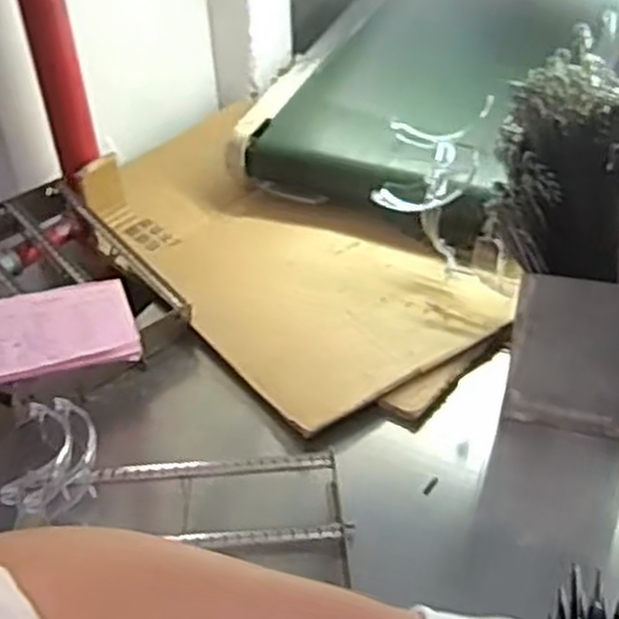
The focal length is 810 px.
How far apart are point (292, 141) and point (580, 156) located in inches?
22.27

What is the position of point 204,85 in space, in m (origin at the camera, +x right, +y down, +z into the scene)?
(-0.189, -0.398, 1.449)

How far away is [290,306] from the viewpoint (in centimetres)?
105.6

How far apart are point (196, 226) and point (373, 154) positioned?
283 millimetres

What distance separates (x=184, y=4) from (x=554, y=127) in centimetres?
84.0

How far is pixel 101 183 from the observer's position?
3.734ft

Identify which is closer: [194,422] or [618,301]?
[618,301]

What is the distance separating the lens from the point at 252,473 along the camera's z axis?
2.682 feet

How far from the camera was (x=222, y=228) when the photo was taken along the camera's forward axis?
1207 millimetres

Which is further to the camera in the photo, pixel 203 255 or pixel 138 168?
pixel 138 168

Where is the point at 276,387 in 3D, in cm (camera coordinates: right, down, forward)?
(-3.9, 9.2, 94.8)

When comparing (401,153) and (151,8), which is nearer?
(401,153)

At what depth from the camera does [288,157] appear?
4.042 ft

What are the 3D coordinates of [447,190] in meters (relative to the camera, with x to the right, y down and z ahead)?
(0.177, -0.153, 1.058)

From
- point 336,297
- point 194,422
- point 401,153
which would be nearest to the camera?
point 194,422

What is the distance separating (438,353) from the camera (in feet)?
3.147

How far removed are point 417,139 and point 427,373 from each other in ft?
1.266

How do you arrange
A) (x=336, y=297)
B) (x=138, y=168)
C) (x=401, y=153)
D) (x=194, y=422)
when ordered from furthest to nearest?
(x=138, y=168) > (x=401, y=153) > (x=336, y=297) > (x=194, y=422)

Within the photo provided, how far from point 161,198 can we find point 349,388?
20.27 inches

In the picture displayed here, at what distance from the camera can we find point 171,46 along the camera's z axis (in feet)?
4.630

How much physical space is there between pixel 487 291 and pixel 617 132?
0.332m

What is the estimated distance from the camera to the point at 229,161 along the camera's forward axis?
1.244 m

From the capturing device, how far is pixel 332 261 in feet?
3.660
